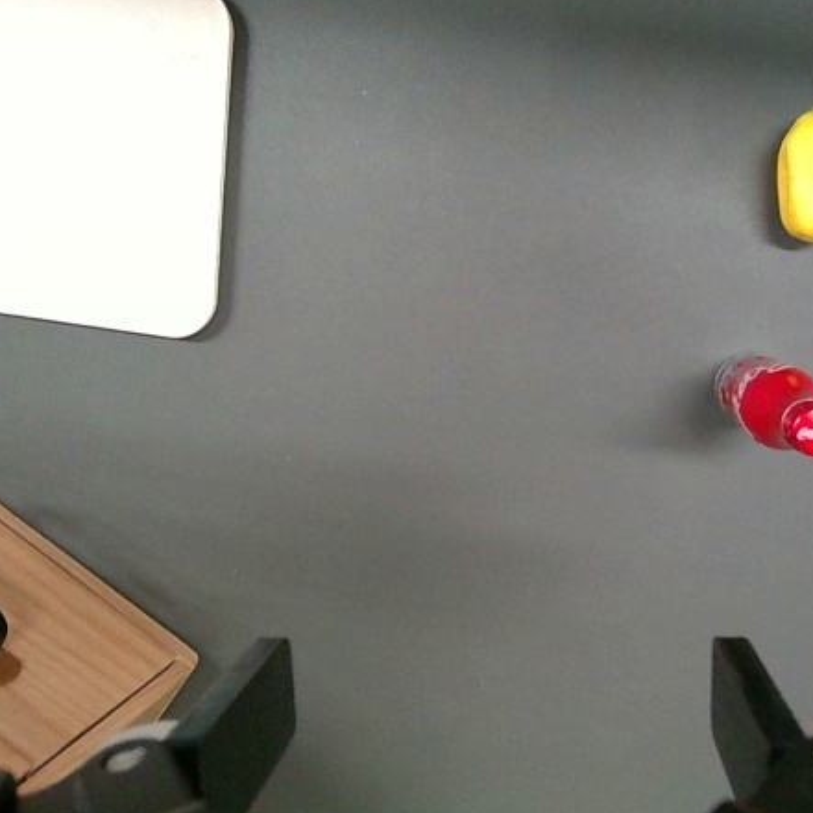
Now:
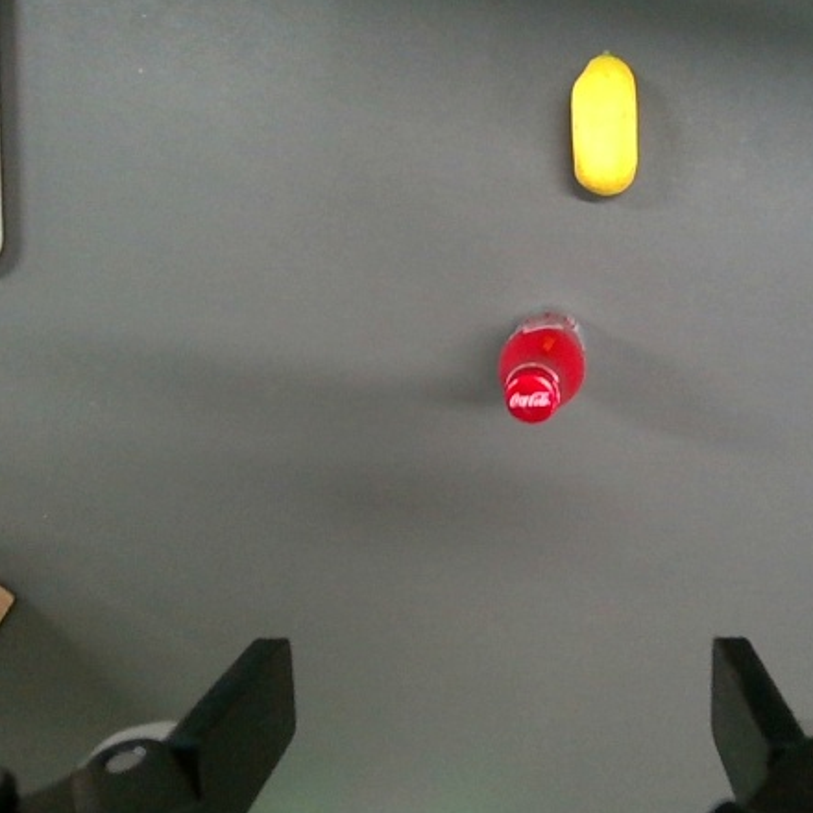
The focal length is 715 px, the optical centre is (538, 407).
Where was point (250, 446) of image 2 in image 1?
[445, 497]
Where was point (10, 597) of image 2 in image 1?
[195, 656]
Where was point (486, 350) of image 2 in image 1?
[685, 396]
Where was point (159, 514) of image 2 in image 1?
[349, 569]
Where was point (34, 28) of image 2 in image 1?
[262, 108]
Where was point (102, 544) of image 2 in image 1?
[290, 600]
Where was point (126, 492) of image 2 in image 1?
[317, 547]
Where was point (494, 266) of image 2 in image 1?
[694, 315]
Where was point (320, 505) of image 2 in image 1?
[513, 556]
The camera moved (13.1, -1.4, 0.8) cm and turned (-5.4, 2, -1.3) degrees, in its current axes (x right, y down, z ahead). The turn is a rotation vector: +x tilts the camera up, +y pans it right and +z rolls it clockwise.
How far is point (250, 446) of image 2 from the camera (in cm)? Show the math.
Match in image 1: (445, 497)
Lens distortion: small
With the camera's turn undone = (445, 497) rotated by (5.4, -2, 1.3) degrees = (419, 427)
Shift in x = 419 - 250 = 169 px
Pixels from centre = 419 - 538 = -119 px
Depth = (focal length * move right - pixels from centre * move ahead) / shift = (715 * 13.1 - (-119) * 0.8) / 169 = (9366.5 - (-95.2)) / 169 = 9461.7 / 169 = 56.0 cm
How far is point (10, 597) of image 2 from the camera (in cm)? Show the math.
Match in image 1: (195, 656)
Lens distortion: too large to triangulate
Estimated depth ≈ 59.1 cm
